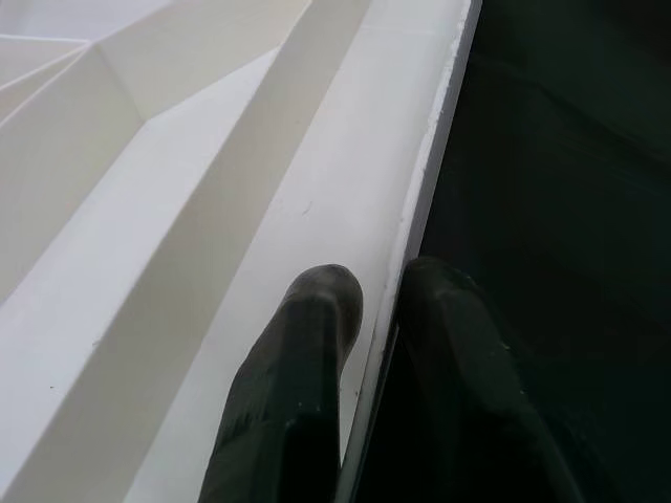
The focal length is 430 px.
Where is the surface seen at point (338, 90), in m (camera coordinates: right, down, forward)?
(-0.001, -0.079, 0.212)

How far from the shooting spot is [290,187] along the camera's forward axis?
179 mm

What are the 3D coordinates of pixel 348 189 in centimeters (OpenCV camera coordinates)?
(0.4, -2.5, 17.3)

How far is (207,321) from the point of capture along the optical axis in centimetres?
14.2

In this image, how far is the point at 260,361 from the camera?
0.219 ft

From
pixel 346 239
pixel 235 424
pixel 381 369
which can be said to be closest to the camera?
pixel 235 424

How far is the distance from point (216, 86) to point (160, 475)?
19.1 cm

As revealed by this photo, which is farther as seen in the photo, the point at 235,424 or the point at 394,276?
the point at 394,276

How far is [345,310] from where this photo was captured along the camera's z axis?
0.260ft

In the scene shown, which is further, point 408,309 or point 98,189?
point 98,189

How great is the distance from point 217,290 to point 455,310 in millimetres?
98

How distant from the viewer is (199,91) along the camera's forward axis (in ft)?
0.773

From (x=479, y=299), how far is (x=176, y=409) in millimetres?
95

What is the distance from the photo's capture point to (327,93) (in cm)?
21.1

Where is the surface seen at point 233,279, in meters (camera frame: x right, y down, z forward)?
(-0.038, 0.010, 0.155)

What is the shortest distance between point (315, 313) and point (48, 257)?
0.171 metres

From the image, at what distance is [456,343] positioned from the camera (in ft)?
0.215

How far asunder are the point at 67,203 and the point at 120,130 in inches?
1.89

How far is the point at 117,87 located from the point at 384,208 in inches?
6.34

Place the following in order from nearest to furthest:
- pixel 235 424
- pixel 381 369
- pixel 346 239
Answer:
pixel 235 424, pixel 381 369, pixel 346 239

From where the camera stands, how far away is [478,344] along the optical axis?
6.4 centimetres

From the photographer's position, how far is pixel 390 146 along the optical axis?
0.183 m
